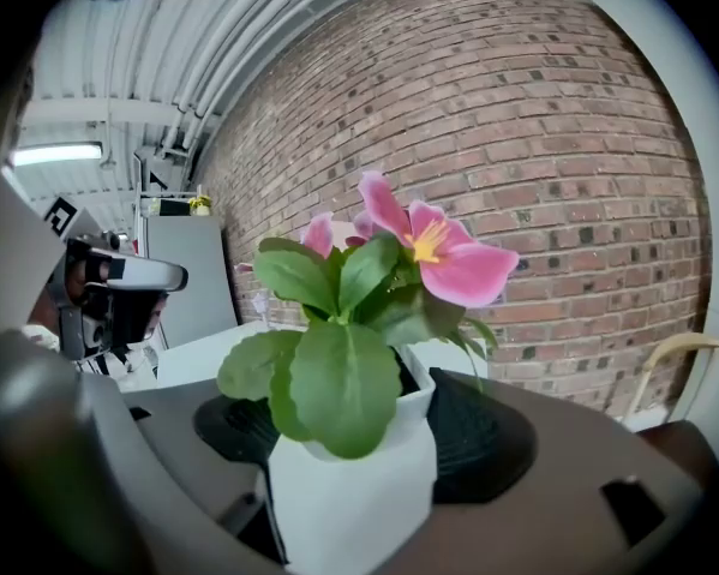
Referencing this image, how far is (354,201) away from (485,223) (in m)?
0.40

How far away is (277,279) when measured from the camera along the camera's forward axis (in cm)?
7.1

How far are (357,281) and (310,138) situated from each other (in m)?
0.84

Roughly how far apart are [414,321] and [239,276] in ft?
4.54

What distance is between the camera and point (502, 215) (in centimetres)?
35.5

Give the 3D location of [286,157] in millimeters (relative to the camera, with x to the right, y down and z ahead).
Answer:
(-345, -600, 699)

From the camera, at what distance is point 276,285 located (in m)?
0.07

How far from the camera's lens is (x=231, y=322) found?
111.2 cm

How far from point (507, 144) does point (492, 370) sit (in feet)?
2.03

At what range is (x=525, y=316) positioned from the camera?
368 mm

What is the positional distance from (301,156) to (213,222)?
871 millimetres

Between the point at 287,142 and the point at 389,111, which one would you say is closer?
the point at 389,111

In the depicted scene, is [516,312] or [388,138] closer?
[516,312]

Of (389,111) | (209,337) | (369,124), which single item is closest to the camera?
(389,111)

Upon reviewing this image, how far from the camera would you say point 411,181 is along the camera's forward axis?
17.96 inches

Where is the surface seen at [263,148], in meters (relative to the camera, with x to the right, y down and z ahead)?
(-0.538, -0.764, 0.780)

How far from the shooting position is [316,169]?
62.2cm

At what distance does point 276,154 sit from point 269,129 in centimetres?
21.9

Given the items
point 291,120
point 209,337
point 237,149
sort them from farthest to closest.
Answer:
1. point 237,149
2. point 209,337
3. point 291,120

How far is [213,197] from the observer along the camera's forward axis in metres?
1.29

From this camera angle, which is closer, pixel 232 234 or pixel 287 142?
pixel 287 142

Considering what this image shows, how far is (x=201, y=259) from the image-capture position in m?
0.96

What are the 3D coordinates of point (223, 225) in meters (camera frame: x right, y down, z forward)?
(-1.073, -0.481, 1.194)
